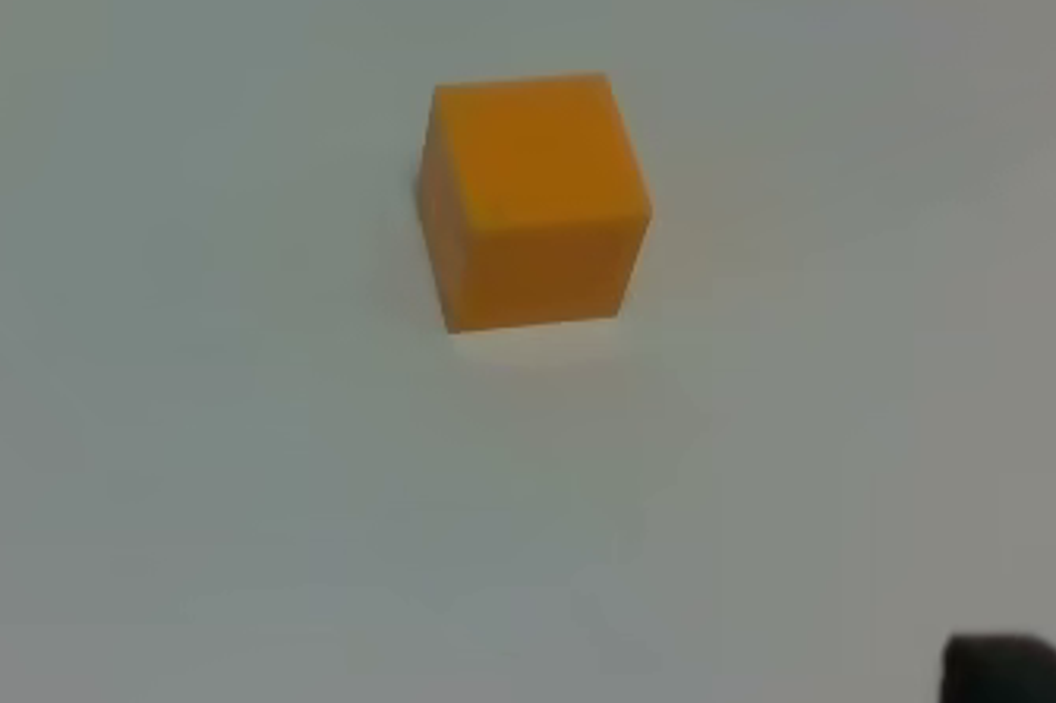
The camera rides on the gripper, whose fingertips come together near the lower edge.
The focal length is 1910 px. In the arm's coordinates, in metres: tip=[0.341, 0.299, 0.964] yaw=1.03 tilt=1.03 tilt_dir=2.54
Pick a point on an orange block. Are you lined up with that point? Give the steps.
Orange block: pixel (537, 206)
Spot straight below the gripper: below the image
Offset right in the image ≈ 0.062 m
Offset up in the image ≈ 0.186 m
Image right, in the arm's axes = (cos(yaw), sin(yaw)) = (cos(1.03), sin(1.03)) = (0.515, 0.857)
Image up, in the arm's axes = (-sin(yaw), cos(yaw)) = (-0.857, 0.515)
Move = offset right × image right + offset up × image up = 0.062 × (0.515, 0.857) + 0.186 × (-0.857, 0.515) = (-0.127, 0.149) m
Target = tip + move = (0.341, 0.299) + (-0.127, 0.149) = (0.214, 0.448) m
Distance to move = √((-0.127)² + 0.149²) = 0.196 m
Lined up (within 0.02 m)? 0.196 ≥ 0.02, so no
